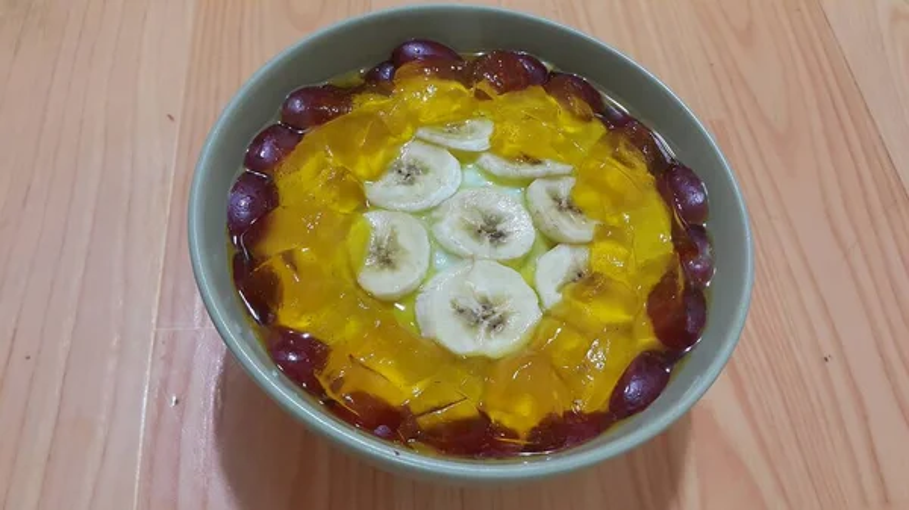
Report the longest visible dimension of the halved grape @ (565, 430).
2.3 cm
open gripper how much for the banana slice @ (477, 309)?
3.4 cm
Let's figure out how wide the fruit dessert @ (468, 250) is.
13.6 cm
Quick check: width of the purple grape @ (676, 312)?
1.6 cm
